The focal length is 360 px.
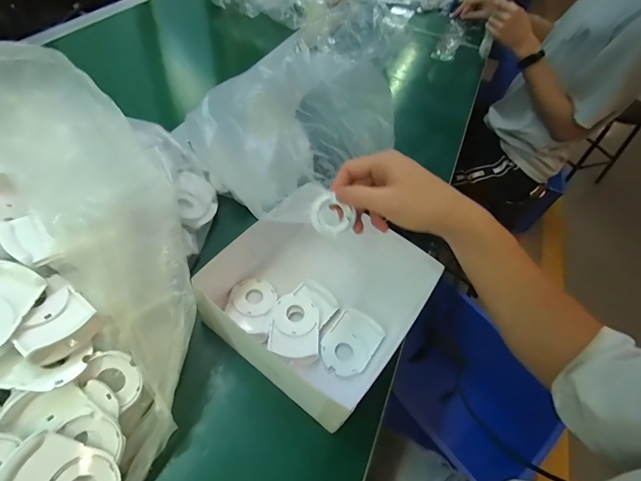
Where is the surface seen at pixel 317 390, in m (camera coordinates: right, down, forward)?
(-0.003, 0.165, 0.396)

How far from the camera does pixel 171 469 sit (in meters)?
0.340

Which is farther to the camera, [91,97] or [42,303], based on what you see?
[91,97]

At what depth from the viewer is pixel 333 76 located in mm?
394

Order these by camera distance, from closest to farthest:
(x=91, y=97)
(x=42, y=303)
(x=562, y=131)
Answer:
(x=42, y=303) < (x=91, y=97) < (x=562, y=131)

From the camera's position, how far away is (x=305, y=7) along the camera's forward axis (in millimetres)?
976

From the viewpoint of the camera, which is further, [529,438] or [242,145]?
[529,438]

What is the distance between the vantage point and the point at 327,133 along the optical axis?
507mm

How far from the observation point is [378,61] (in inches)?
35.94

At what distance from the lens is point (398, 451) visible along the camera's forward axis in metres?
0.555

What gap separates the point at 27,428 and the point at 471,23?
1.420 metres

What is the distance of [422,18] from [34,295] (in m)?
1.289

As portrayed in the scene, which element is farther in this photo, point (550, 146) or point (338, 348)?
point (550, 146)

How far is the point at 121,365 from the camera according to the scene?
0.316 metres

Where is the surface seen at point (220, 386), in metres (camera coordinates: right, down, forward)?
(-0.110, 0.159, 0.391)

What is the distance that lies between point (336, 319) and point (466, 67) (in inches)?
38.86

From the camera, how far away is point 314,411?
38.6 centimetres

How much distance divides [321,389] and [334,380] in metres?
0.019

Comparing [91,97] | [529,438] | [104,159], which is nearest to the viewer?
[104,159]

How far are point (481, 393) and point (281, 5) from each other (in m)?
1.058

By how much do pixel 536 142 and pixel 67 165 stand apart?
1.119m

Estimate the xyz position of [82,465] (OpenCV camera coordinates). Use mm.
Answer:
(-190, 180, 284)

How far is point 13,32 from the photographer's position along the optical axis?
1393 millimetres
